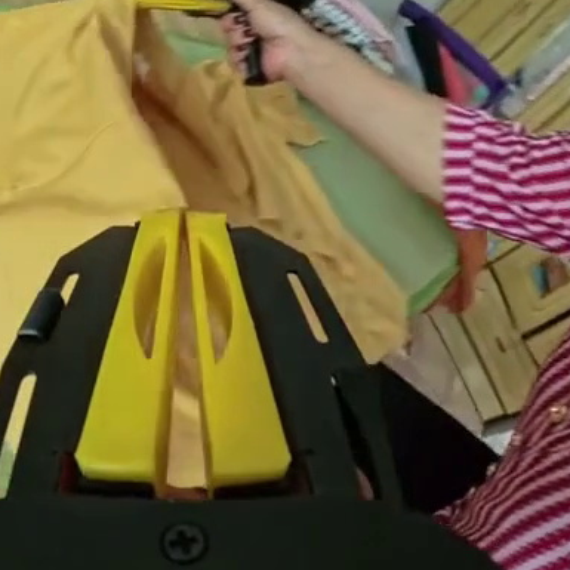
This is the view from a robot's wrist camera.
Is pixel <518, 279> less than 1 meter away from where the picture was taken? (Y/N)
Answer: N.
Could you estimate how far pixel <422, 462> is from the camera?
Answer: 0.635 meters.
